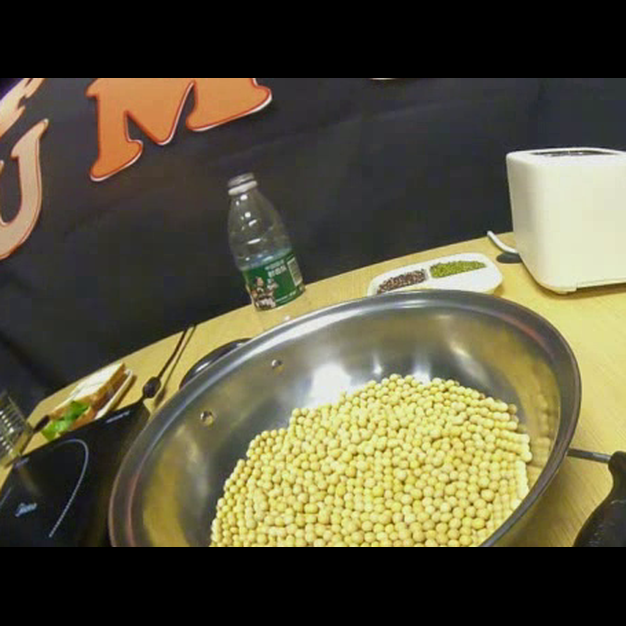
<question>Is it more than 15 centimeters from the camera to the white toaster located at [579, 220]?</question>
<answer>yes</answer>
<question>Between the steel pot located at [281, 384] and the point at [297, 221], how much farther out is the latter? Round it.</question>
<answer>around 45 centimeters</answer>
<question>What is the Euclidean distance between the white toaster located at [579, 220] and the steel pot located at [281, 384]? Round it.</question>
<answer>around 31 centimeters</answer>
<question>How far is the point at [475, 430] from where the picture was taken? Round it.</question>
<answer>around 23 centimeters</answer>
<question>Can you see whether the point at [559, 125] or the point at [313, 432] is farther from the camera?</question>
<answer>the point at [559, 125]</answer>
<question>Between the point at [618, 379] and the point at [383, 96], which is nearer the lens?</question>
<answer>the point at [618, 379]</answer>
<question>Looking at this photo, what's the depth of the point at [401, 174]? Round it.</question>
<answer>around 74 centimeters</answer>
